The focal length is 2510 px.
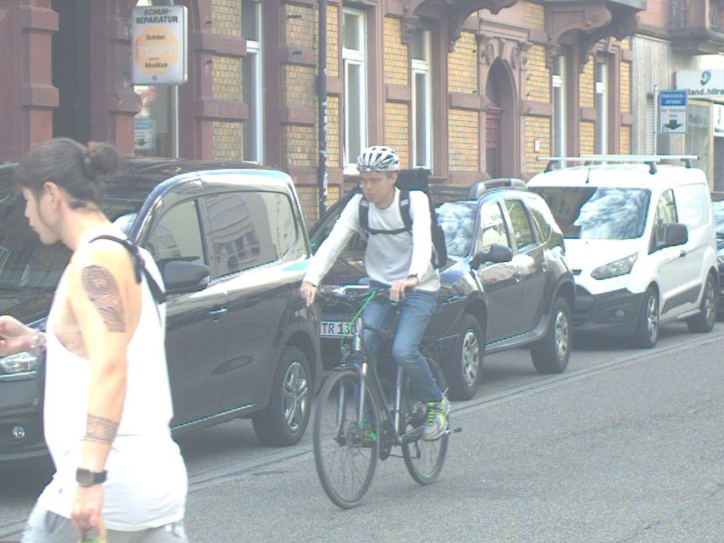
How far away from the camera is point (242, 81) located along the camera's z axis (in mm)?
26804

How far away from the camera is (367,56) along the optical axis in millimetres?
30859

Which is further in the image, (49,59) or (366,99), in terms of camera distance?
(366,99)

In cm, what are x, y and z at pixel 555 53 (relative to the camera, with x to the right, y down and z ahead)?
(289, -323, 3764)

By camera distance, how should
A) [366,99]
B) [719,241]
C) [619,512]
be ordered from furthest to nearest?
[366,99] > [719,241] > [619,512]

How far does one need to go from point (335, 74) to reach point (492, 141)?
5863mm

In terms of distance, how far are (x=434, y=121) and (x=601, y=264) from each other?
28.6 feet

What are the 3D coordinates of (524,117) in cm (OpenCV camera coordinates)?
(237, -224, 3689)

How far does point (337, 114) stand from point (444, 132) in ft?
15.5

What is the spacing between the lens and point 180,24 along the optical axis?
2411cm

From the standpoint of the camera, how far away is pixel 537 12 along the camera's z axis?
36.6 meters

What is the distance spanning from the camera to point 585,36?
126 feet

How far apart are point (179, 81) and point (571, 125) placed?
49.5ft

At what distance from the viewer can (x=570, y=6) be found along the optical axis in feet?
125

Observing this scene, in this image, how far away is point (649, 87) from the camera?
42.7 metres

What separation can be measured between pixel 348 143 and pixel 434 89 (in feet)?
12.0

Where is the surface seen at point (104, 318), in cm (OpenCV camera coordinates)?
(-60, 11, 583)

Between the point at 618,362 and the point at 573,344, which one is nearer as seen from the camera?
the point at 573,344

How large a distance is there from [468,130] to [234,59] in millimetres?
7958

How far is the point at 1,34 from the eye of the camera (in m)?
22.9

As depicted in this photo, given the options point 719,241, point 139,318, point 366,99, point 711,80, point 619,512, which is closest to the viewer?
point 139,318

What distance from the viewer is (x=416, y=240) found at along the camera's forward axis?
1339 cm

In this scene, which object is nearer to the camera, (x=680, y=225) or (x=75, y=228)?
(x=75, y=228)
